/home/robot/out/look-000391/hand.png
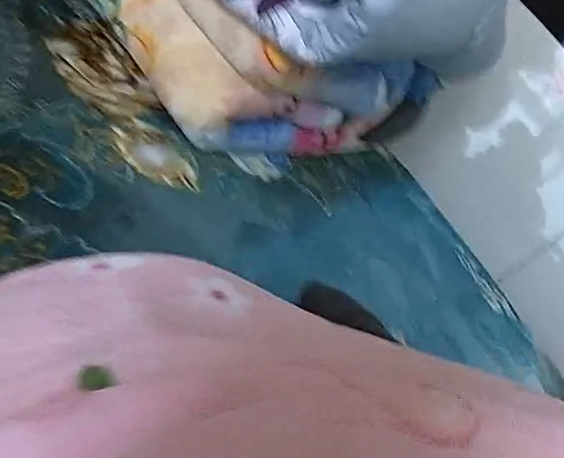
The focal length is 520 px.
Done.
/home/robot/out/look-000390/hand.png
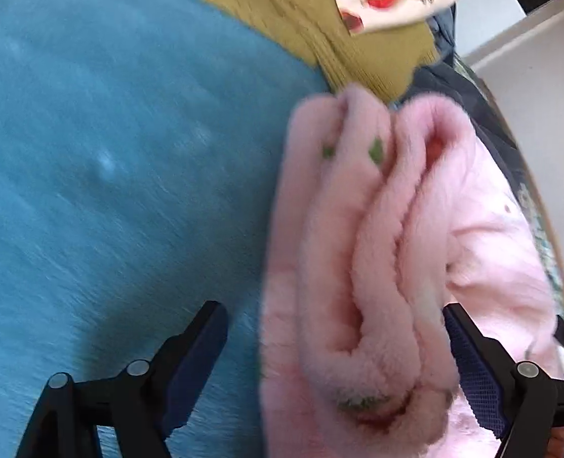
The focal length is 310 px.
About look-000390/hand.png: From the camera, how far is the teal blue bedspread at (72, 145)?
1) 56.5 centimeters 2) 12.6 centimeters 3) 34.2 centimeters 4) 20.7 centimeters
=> 2)
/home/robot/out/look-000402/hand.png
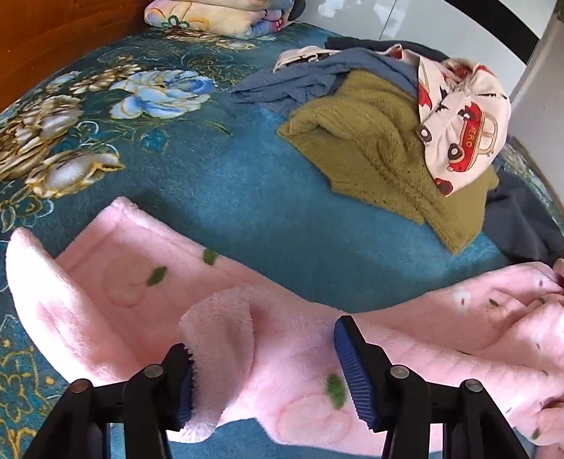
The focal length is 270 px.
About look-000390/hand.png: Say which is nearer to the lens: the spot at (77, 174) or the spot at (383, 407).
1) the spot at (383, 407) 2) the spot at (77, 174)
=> 1)
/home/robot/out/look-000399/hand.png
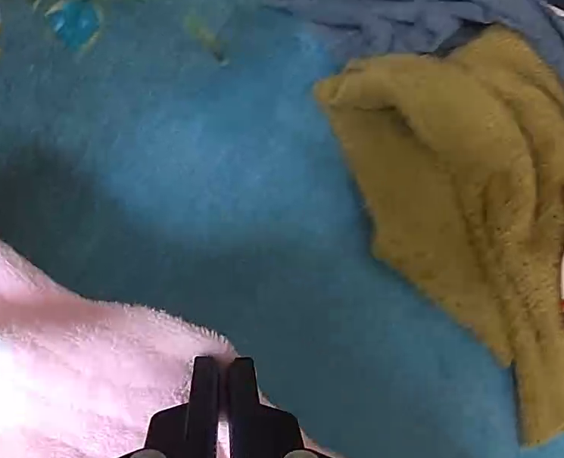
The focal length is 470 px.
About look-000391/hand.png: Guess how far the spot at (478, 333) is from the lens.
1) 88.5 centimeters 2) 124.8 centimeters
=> 1)
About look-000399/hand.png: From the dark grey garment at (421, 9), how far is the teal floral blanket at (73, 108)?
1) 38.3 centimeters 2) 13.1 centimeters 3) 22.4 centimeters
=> 3)
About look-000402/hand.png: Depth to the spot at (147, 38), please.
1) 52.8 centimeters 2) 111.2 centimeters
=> 1)
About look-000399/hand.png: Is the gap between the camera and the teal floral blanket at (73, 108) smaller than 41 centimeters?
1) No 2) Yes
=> 2)
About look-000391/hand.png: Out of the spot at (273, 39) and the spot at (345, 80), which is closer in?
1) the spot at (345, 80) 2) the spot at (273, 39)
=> 2)
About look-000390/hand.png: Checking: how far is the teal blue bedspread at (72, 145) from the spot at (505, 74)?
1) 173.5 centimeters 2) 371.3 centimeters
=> 2)
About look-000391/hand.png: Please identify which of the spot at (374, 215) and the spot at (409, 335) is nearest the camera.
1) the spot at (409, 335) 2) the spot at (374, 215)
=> 1)
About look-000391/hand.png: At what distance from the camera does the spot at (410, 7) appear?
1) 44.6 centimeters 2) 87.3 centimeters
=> 1)
